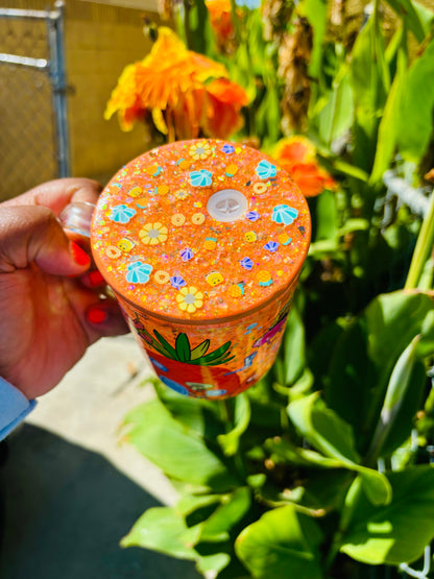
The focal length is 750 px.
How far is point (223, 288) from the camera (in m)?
0.31
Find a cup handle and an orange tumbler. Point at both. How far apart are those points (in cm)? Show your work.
Cup handle: pixel (77, 218), depth: about 38.2 cm
Orange tumbler: pixel (203, 260), depth: about 31.5 cm
Difference across the image: about 7.0 cm
Depth difference = 38.2 - 31.5 = 6.7 cm
Total distance = sqrt(difference across the image^2 + depth difference^2) = sqrt(7.0^2 + 6.7^2) = 9.7 cm
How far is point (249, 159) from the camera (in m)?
0.33
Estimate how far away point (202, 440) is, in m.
0.50
